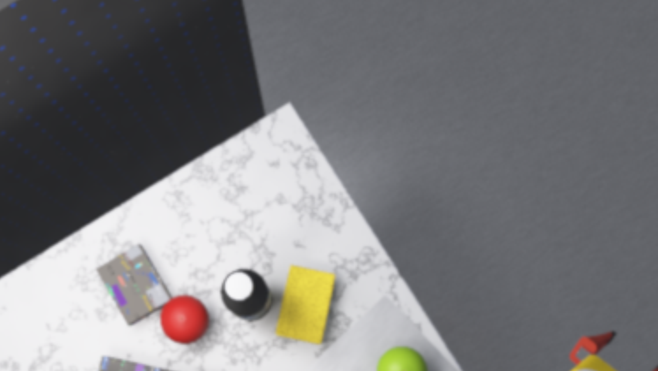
Can you measure the spot at (124, 305) to the bottle @ (247, 294) (feet)? 0.9
Can you measure the sponge @ (305, 305) to the spot at (97, 2) (feet)? 1.6
Can you measure the spot at (136, 97) to the spot at (76, 129) (feet)? 0.3
Can you measure the spot at (122, 190) to the spot at (454, 310) (feet)? 2.5
farther from camera: the bottle @ (247, 294) or the spot at (454, 310)? spot at (454, 310)
What's the distance from my viewpoint to the sponge @ (305, 305) (feet)? 4.7
